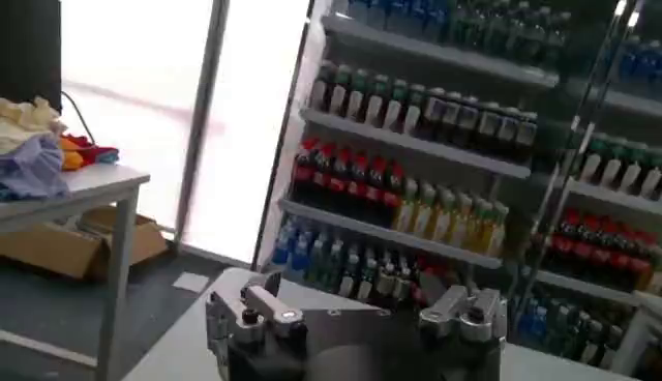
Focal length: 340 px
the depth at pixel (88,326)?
It's roughly 1.37 meters from the lens.

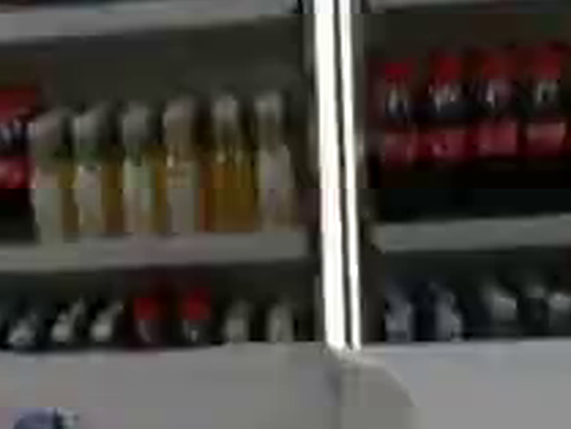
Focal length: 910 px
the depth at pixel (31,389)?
It's roughly 0.60 meters from the lens.

